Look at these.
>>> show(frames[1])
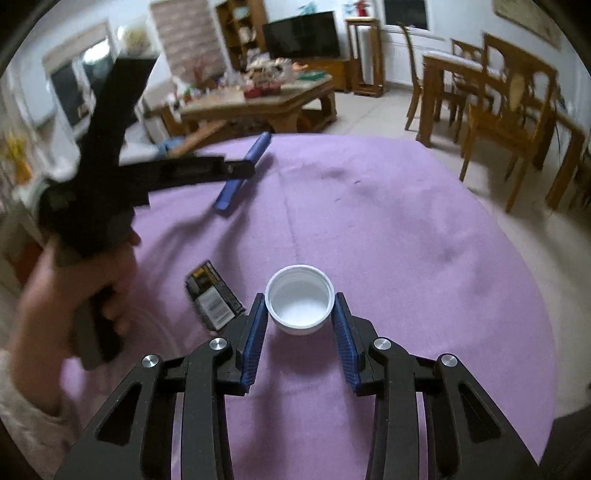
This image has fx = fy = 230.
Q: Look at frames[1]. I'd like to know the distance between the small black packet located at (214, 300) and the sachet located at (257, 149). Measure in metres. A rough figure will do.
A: About 0.15m
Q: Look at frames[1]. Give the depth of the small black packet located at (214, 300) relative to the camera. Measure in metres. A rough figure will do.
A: About 0.14m
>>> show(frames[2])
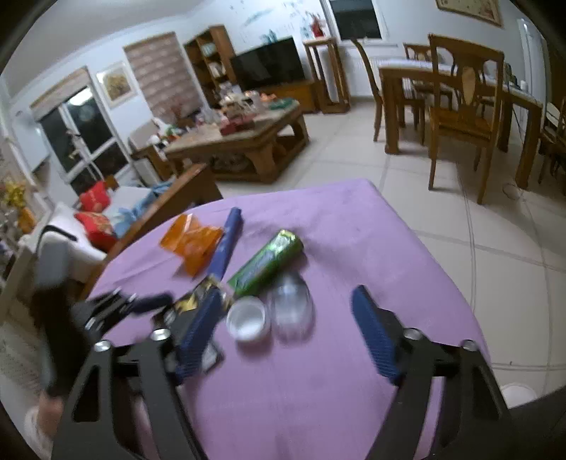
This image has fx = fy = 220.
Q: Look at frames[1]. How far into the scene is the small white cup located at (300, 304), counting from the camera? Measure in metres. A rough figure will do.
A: About 0.12m
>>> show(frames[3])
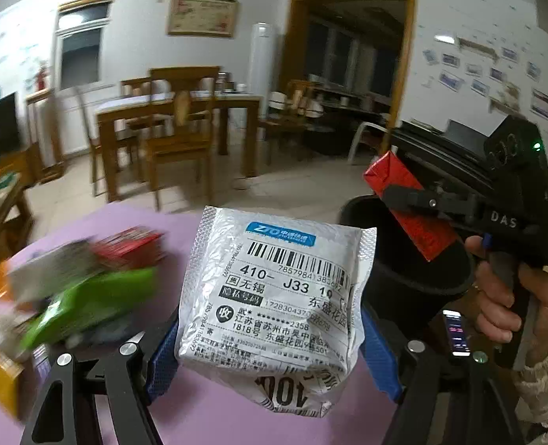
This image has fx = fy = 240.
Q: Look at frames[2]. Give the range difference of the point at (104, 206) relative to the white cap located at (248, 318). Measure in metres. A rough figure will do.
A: About 1.68m
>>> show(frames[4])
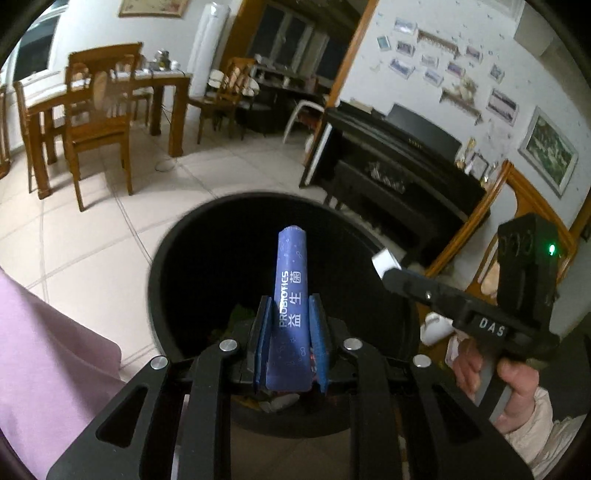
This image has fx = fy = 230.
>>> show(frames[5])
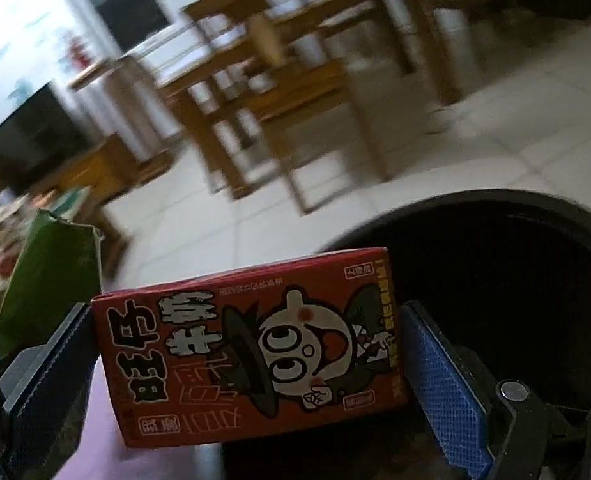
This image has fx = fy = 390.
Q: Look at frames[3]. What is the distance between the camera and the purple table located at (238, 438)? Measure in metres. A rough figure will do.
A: About 0.12m
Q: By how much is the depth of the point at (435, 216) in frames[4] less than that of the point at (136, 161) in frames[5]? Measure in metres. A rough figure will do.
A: 2.22m
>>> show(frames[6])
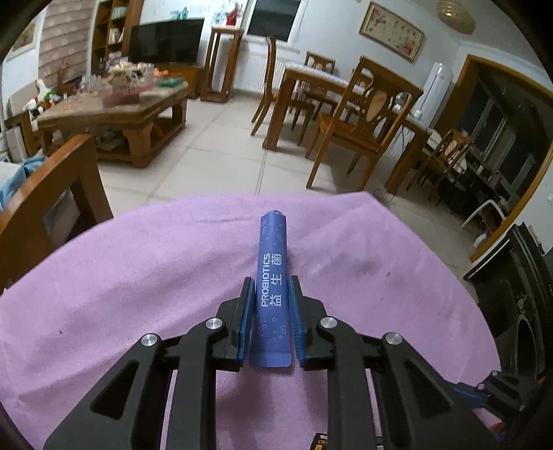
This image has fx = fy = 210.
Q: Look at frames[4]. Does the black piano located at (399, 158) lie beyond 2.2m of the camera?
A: No
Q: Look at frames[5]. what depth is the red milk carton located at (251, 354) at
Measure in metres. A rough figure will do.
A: About 0.11m
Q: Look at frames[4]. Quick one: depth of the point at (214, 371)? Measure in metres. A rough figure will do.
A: About 0.07m
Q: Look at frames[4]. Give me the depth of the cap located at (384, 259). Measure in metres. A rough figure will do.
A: About 0.21m
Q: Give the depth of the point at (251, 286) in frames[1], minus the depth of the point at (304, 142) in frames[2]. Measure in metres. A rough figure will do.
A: -1.96m
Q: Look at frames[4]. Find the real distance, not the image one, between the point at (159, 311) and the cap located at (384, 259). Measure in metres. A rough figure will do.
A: About 0.20m
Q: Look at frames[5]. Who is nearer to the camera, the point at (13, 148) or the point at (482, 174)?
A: The point at (482, 174)
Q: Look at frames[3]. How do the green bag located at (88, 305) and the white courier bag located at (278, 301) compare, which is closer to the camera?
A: The white courier bag
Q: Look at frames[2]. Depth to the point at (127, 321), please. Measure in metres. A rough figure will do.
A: About 0.23m
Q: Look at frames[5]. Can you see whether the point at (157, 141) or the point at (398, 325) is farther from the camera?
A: The point at (157, 141)
